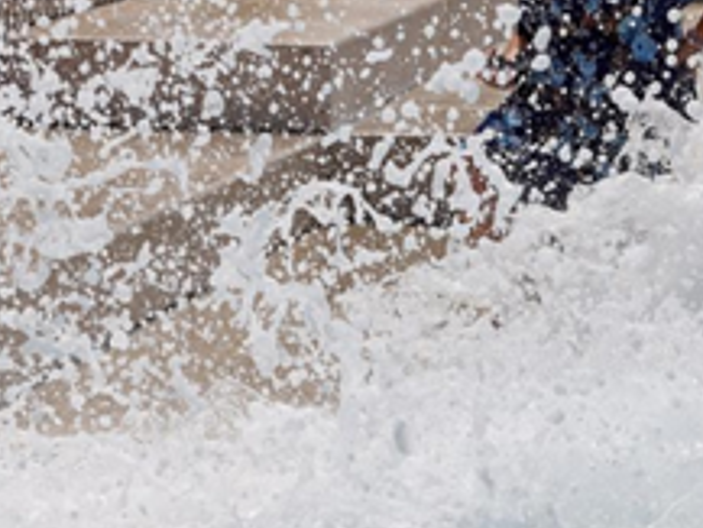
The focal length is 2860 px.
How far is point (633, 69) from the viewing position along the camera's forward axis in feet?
23.5

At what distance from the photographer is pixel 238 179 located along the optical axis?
7870 mm

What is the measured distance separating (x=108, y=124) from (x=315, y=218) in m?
0.73

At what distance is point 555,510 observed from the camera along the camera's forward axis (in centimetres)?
586

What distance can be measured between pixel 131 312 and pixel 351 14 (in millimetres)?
2660

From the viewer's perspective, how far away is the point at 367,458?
19.7 feet

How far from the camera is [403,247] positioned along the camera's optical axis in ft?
26.5

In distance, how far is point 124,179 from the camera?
25.5ft

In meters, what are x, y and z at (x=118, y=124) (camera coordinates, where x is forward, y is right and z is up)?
(8.62, -0.70, 0.42)

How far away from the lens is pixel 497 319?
6889mm

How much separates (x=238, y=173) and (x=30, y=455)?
2.10 m

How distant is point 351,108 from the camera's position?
8.81m

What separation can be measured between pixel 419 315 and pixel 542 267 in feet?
1.06

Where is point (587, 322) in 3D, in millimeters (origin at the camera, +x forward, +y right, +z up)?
(6777, 561, -139)

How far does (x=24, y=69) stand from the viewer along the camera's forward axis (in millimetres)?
8668

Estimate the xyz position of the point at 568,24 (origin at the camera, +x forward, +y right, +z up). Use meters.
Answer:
(7.19, 0.55, 0.60)

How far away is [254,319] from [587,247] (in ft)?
2.72
